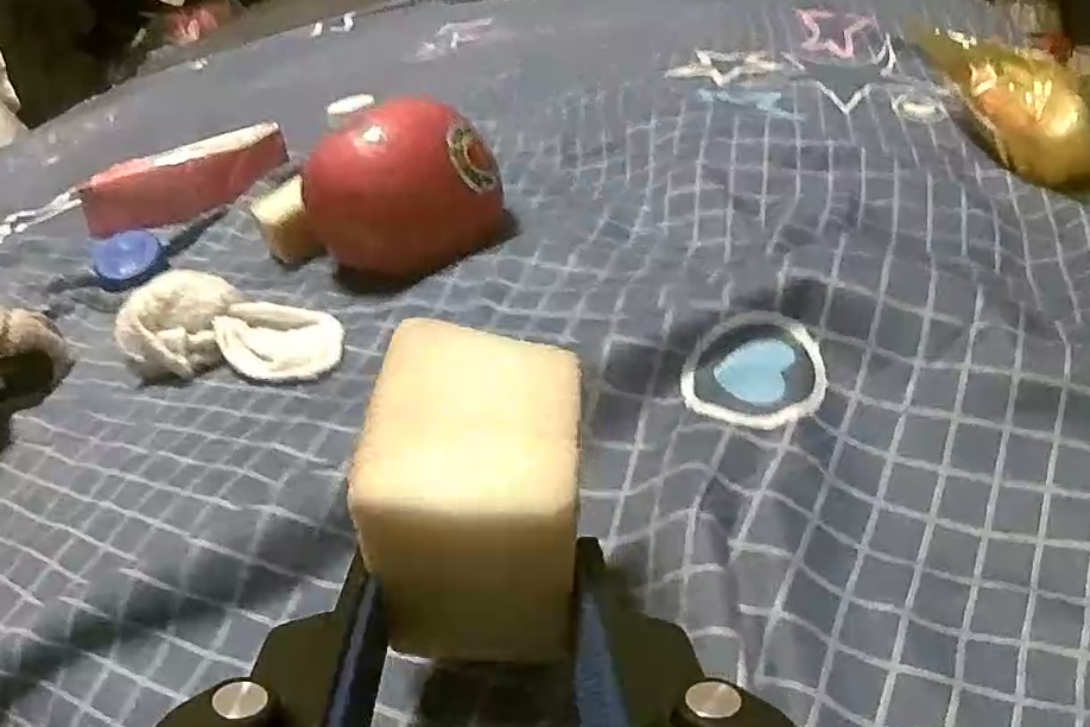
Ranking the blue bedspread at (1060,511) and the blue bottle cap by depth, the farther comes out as the blue bottle cap.
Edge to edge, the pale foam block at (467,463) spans 32 millimetres.
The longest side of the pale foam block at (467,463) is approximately 55 millimetres.
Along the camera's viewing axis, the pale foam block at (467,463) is 103 millimetres out.
